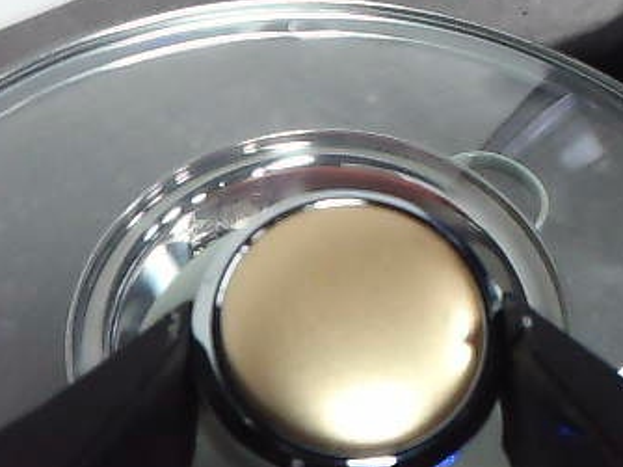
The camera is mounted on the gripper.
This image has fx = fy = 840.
### What's the camera depth reading for pixel (315, 266) (centimetres)?
11.9 cm

### Please verify whether the lens is less than 20 cm from pixel (357, 356). (yes/no)
yes

### Looking at this photo, is pixel (607, 90) or pixel (4, 298) farther from where the picture was taken?
pixel (4, 298)

